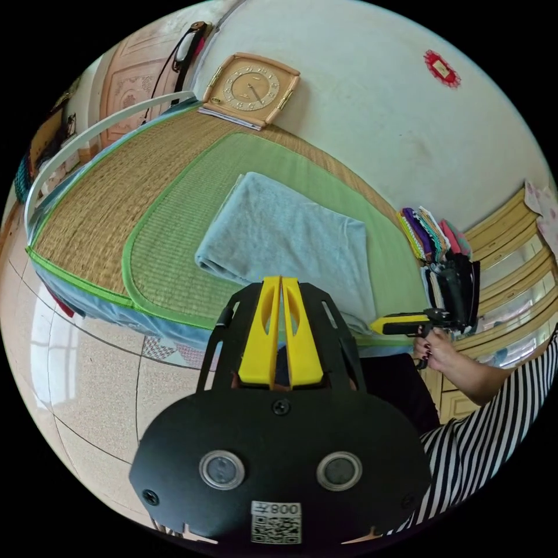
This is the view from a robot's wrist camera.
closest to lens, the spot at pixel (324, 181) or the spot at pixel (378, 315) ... the spot at pixel (378, 315)
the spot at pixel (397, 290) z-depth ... 54.5 cm
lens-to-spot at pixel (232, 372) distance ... 6.2 cm
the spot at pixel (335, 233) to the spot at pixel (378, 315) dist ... 27.1 cm
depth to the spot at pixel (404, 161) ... 70.8 cm
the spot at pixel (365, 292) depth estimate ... 44.2 cm
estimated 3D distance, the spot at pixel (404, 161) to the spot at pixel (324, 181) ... 72.9 cm
